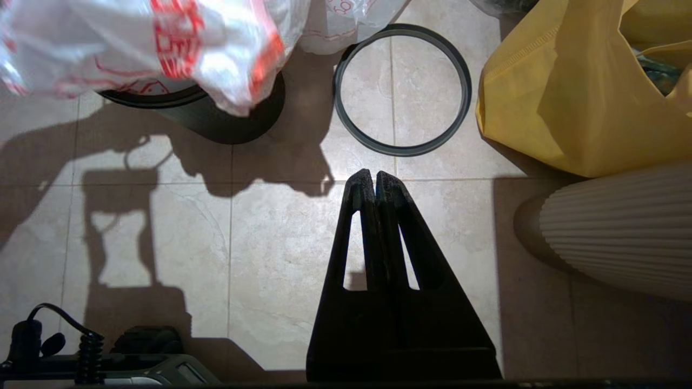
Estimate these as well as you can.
the bin @ 215,122 minus the point at 591,14 depth: 10.5 centimeters
camera depth of the point at 26,309: 62.8 centimeters
deeper object, the point at 589,24 vs the point at 505,201: the point at 505,201
the point at 541,18 depth value: 45.9 centimeters
the point at 532,221 depth estimate: 56.8 centimeters
the point at 561,214 camera distance: 48.1 centimeters
the bin @ 215,122 to the point at 561,214 straight line: 50.5 centimeters
